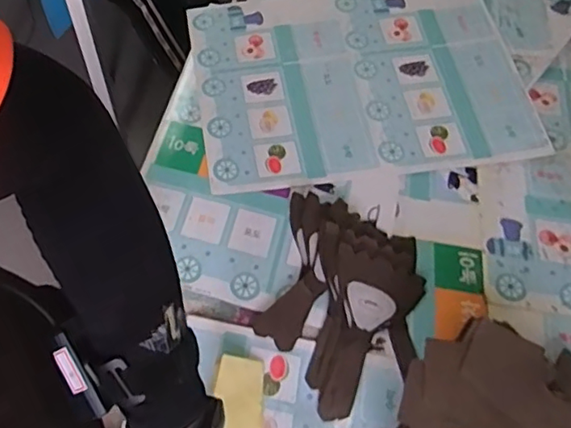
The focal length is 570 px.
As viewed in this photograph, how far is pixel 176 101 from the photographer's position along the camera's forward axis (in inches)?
35.88

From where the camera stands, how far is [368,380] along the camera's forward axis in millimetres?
749

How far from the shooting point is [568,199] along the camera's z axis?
35.71 inches

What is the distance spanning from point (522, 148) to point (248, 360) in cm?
53.9

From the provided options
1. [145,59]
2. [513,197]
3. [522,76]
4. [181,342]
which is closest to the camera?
[181,342]

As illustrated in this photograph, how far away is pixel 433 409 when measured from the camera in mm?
636

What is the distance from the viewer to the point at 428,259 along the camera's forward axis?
83.5 cm

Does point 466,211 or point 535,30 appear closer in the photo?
point 466,211

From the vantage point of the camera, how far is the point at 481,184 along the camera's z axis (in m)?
0.906

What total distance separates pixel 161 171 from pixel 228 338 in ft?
0.895

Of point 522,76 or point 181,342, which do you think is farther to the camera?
point 522,76

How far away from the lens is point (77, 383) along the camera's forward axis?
0.400 m

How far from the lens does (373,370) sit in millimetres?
754

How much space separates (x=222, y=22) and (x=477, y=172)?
493 mm

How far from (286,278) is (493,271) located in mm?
287

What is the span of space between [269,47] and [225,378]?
56.0 centimetres

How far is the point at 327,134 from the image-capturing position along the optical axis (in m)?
0.908

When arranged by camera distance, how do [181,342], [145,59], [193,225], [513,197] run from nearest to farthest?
[181,342], [193,225], [513,197], [145,59]

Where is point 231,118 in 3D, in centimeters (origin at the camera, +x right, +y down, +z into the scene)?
(-8.9, -15.5, 90.6)

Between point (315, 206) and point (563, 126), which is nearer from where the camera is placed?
point (315, 206)

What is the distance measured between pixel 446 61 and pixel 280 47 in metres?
0.282

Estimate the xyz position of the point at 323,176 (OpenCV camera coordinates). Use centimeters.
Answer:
(5.4, -5.8, 87.4)

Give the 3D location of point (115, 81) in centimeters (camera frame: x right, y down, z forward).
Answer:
(-54.9, -43.0, 174.9)
